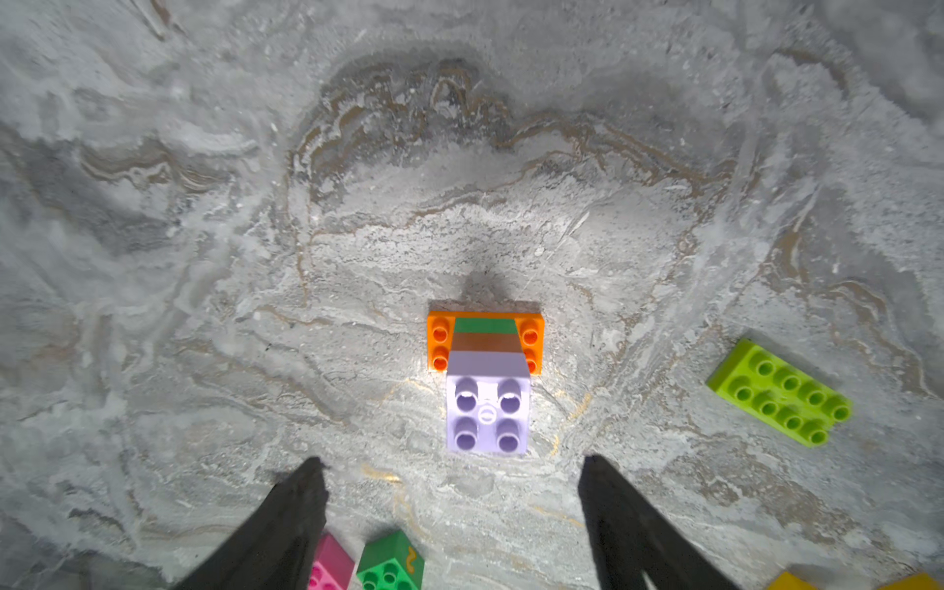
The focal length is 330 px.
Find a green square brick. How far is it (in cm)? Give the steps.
Pixel: (485, 325)
Edges: (455, 325), (516, 325)
Size in pixels = 516 - 455 = 61 px
True size ≈ 3.1 cm
Distance = focal length · true size / size in pixels = 330 · 3.1 / 61 = 16.8 cm
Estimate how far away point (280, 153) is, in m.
0.173
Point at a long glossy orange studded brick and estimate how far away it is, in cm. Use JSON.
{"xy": [438, 337], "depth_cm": 17.8}
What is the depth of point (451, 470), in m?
0.213
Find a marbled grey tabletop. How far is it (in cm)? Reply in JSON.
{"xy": [204, 255], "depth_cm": 18.8}
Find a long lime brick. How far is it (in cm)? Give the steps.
Pixel: (779, 394)
Edges: (723, 361), (833, 426)
Size in pixels = √((833 - 723)² + (426 - 361)²) = 128 px
True size ≈ 6.7 cm
Distance = focal length · true size / size in pixels = 330 · 6.7 / 128 = 17.3 cm
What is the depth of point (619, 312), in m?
0.183
